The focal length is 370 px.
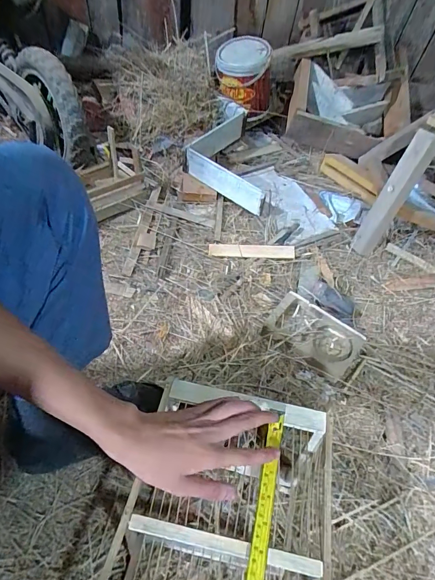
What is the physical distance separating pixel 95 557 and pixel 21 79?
113.7 centimetres

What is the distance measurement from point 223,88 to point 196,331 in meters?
0.86

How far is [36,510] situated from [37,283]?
39.4 cm

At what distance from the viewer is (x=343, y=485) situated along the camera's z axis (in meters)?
0.62

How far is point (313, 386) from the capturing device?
736 millimetres

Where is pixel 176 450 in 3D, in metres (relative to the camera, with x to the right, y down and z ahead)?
(-0.043, 0.166, 0.382)

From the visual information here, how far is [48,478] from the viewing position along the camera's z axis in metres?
0.60

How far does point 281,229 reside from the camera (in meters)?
1.01

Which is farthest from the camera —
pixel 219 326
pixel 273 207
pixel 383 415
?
pixel 273 207

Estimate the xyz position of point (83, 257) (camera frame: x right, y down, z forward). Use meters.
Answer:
(-0.152, -0.037, 0.419)

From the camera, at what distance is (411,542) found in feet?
1.90

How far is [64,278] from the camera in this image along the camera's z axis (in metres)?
0.41

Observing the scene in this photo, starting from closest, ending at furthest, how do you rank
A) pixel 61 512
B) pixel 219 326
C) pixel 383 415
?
pixel 61 512, pixel 383 415, pixel 219 326

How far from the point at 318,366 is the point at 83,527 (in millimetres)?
495

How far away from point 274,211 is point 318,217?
125 millimetres

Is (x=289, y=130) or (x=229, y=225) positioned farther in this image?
(x=289, y=130)

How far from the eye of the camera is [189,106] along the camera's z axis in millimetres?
1155

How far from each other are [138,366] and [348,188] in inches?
33.05

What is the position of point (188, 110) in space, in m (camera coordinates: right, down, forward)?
(-0.089, -0.558, 1.148)

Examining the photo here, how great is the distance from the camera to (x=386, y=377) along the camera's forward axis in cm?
76.9

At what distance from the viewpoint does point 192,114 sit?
45.53 inches

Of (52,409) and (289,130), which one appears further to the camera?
(289,130)

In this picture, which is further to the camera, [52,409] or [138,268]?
[138,268]
